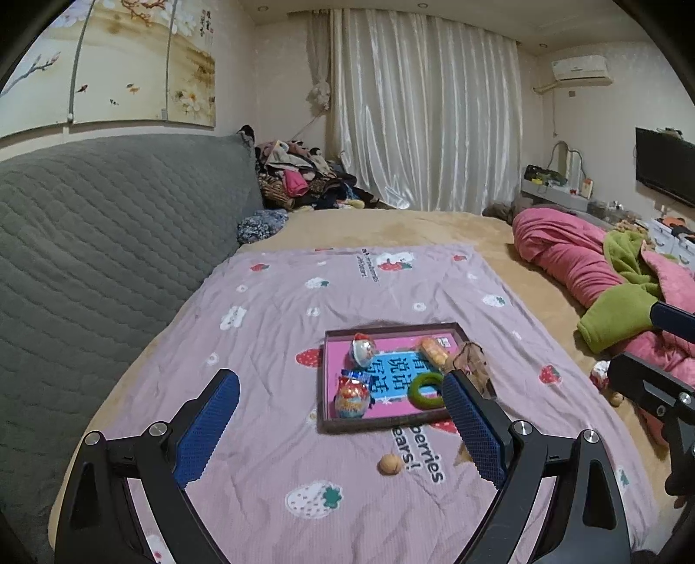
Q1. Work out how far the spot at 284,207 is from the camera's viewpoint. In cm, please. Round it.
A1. approx. 175 centimetres

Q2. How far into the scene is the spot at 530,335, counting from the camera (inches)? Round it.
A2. approx. 22 inches

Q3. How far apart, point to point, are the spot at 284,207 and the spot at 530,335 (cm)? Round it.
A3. approx. 165 centimetres

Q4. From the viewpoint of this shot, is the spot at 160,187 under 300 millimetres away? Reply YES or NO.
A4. NO

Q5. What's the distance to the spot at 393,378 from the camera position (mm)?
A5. approx. 495 millimetres

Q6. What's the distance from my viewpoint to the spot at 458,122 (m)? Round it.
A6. approx. 2.20 metres

